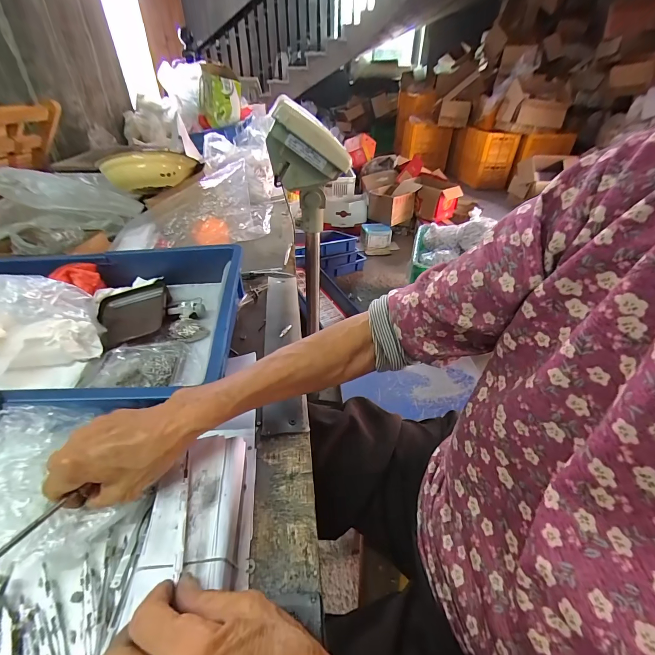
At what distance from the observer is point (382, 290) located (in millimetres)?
2011

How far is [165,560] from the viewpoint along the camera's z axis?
224 mm

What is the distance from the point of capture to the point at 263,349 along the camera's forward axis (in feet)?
1.53

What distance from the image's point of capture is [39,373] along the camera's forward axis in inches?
14.63

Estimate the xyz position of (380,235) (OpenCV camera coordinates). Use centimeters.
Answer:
(38.5, -67.4, 239.5)

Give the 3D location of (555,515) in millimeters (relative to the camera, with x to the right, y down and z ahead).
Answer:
(129, 106, 186)

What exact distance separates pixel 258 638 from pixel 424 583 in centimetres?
22.3

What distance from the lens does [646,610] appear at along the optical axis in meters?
0.15

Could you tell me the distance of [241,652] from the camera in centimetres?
15.5

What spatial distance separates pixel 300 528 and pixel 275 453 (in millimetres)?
77

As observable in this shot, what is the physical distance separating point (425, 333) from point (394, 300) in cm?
4.3

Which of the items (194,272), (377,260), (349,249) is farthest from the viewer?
(377,260)

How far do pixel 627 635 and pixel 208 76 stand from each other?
230.0 cm

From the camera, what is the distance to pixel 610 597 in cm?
15.8

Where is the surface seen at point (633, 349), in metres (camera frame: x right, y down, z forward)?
(0.159, 0.012, 0.171)

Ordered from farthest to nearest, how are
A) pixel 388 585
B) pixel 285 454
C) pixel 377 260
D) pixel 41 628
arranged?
pixel 377 260 > pixel 388 585 > pixel 285 454 > pixel 41 628

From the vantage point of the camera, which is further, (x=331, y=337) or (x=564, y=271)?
(x=331, y=337)

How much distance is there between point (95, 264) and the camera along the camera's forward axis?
0.51 metres

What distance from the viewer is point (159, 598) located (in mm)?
182

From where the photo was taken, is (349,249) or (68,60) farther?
(349,249)

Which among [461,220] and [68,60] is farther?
[461,220]

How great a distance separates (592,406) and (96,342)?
1.641 feet

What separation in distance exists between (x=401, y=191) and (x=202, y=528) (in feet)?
8.03
